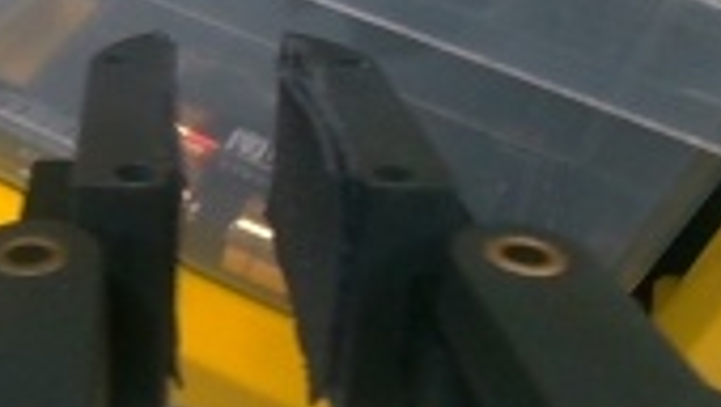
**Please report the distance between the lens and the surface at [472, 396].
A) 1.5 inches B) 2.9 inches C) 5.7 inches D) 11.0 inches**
B

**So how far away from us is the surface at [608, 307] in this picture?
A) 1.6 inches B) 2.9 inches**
B

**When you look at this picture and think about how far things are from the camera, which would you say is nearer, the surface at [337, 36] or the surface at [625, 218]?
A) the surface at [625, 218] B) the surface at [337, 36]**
B

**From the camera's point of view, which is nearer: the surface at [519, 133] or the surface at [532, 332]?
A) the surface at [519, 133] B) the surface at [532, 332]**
B

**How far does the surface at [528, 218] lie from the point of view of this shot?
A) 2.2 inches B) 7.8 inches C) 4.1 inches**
C

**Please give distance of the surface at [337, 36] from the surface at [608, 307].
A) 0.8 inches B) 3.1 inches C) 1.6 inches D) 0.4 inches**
C

